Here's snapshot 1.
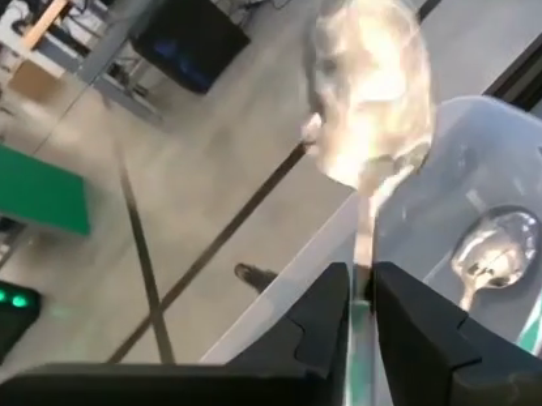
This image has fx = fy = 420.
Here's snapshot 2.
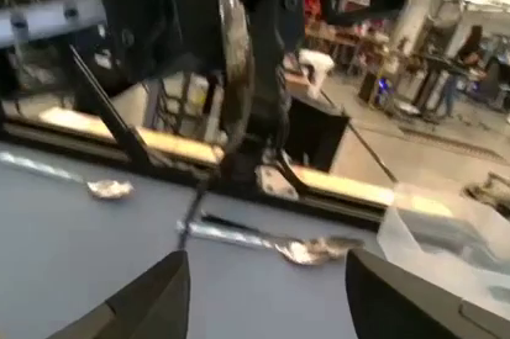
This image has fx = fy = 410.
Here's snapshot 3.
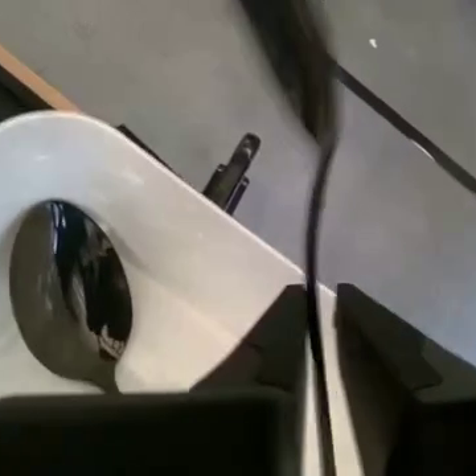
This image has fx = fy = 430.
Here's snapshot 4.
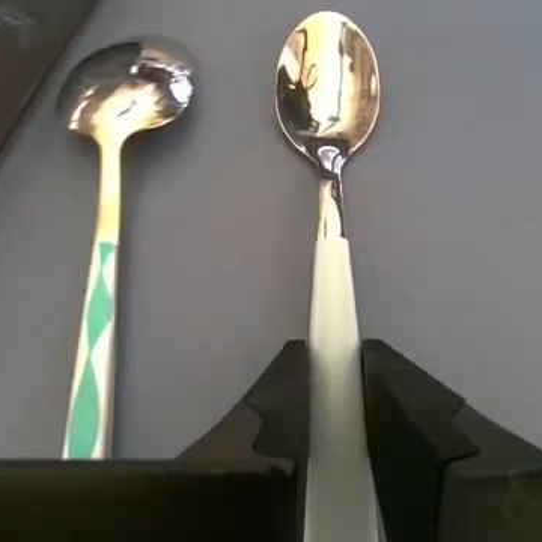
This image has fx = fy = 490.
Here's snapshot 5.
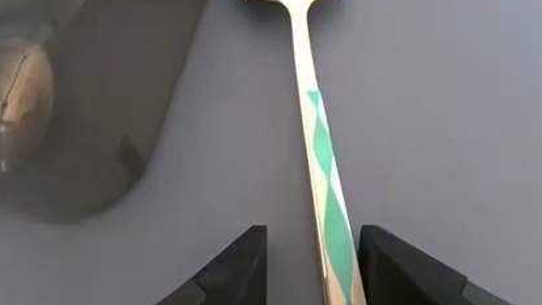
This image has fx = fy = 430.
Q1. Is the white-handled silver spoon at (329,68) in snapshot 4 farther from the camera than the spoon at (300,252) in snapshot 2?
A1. No.

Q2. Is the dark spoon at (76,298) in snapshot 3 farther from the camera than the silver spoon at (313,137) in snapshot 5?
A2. Yes.

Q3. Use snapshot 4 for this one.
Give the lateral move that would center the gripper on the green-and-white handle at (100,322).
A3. 0.046 m to the left.

